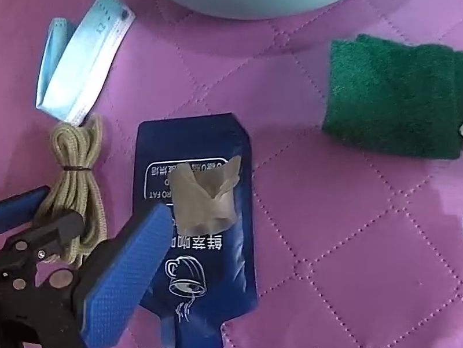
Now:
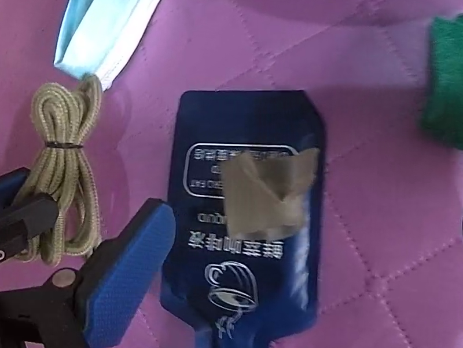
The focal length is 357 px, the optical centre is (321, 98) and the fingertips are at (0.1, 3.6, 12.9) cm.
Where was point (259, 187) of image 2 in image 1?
[196, 188]
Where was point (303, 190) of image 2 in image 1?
[230, 189]
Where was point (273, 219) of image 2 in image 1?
[208, 214]
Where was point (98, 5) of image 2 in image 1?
[67, 56]
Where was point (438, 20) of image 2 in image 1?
[336, 42]
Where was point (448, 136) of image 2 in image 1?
[346, 137]
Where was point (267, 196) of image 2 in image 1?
[202, 196]
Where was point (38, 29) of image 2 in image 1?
[18, 78]
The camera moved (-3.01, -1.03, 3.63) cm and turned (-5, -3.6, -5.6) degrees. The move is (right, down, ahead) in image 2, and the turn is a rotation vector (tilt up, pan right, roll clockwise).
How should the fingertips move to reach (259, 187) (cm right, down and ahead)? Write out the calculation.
Match in image 1: (196, 188)
Lens distortion: too large to triangulate
Depth by eye ≈ 13.6 cm
Right of the camera = (x − centre x) × depth / focal length = (259 − 321) × 13.6 / 357 = -2.4 cm
Down from the camera = (y − centre y) × depth / focal length = (187 − 98) × 13.6 / 357 = 3.4 cm
From the fingertips = (right, down, depth) − fingertips = (-2.4, 3.4, 13.6) − (0.1, 3.6, 12.9) = (-2.5, -0.2, 0.7) cm
Is that point where the fingertips would close? maybe
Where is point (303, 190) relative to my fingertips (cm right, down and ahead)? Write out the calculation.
Match in image 1: (230, 189)
Lens distortion: small
With the camera's turn undone = (230, 189) rotated by (5, 3.6, 5.6) degrees = (248, 148)
Disparity in x = 248 − 303 = -55 px
Pixels from centre = 248 − 321 = -73 px
Depth = (focal length × move right − pixels from centre × move ahead) / disparity = (357 × (-3.01) − (-73) × 3.63) / (-55) = (-1074.57 − (-264.99)) / (-55) = -809.58 / (-55) = 14.7 cm
Right of the camera = (x − centre x) × depth / focal length = (303 − 321) × 14.7 / 357 = -0.7 cm
Down from the camera = (y − centre y) × depth / focal length = (190 − 98) × 14.7 / 357 = 3.8 cm
From the fingertips = (right, down, depth) − fingertips = (-0.7, 3.8, 14.7) − (0.1, 3.6, 12.9) = (-0.8, 0.2, 1.8) cm
Is that point where the fingertips would close? no
